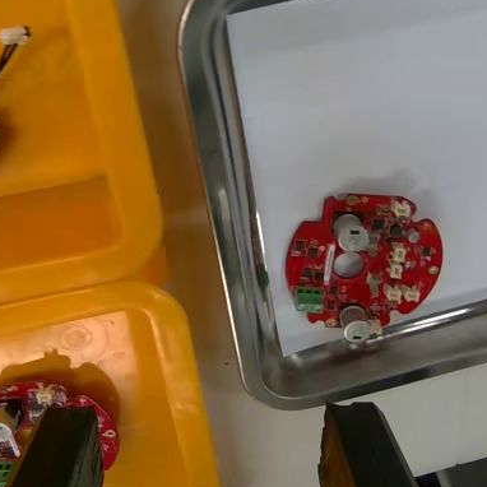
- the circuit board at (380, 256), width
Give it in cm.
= 9.1
